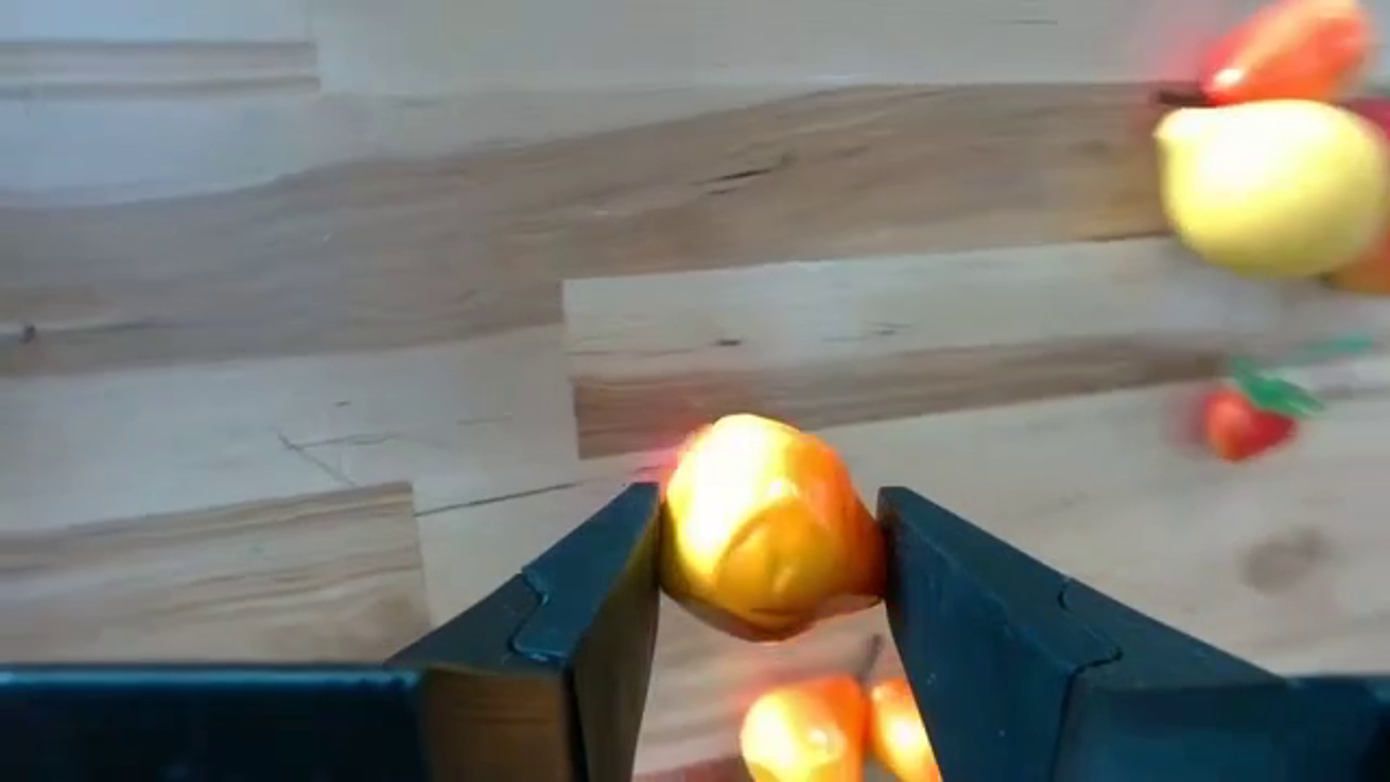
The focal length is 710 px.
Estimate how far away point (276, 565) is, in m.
0.160
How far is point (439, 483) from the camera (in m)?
0.166
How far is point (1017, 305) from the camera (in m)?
0.195
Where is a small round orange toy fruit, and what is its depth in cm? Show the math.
Pixel: (765, 528)
Edge pixels: (772, 420), (772, 639)
Size in the image = 639 - 420 = 219 px
Real size ≈ 2.8 cm
Distance from the camera = focal length × real size / size in the image = 710 × 2.8 / 219 = 9.1 cm
